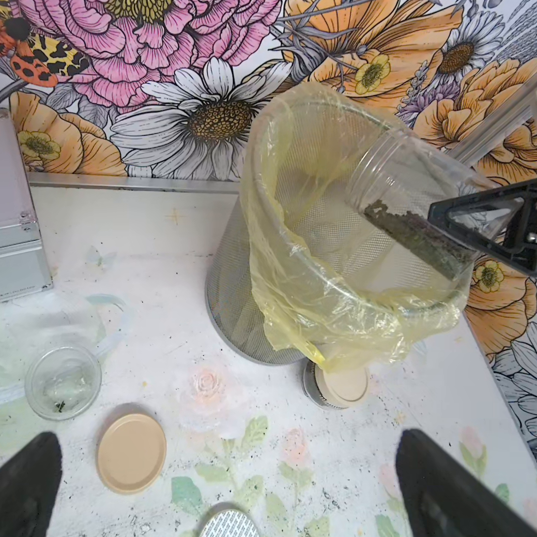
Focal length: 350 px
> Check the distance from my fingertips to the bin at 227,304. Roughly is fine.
38 cm
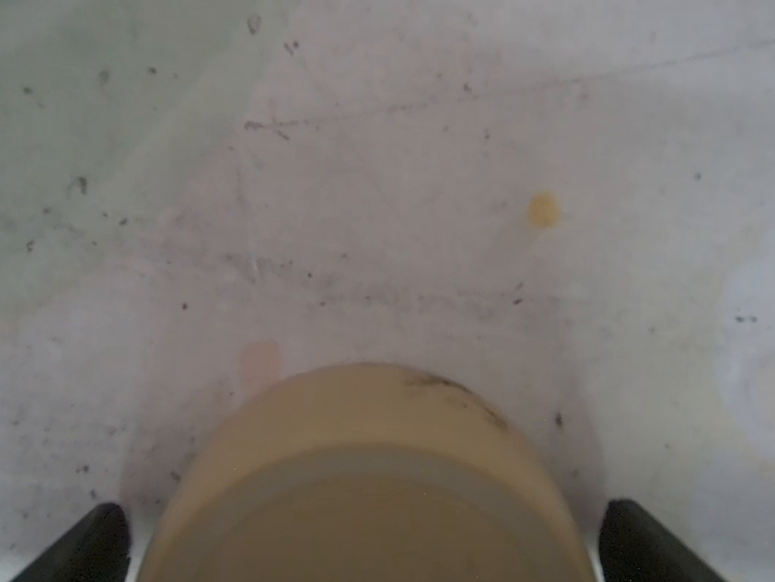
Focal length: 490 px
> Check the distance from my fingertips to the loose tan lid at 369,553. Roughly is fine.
2 cm
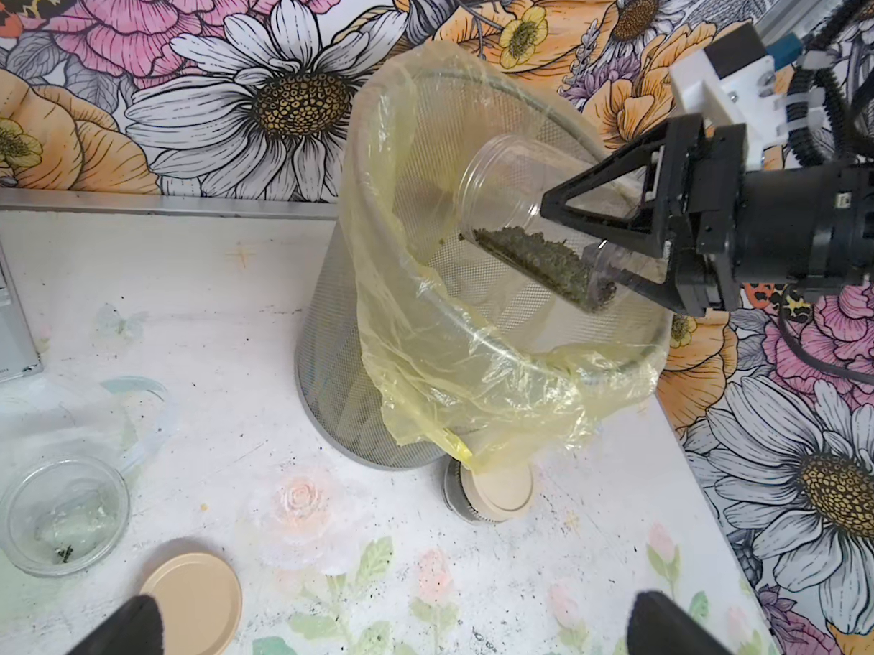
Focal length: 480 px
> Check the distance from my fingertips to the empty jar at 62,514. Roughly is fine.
40 cm
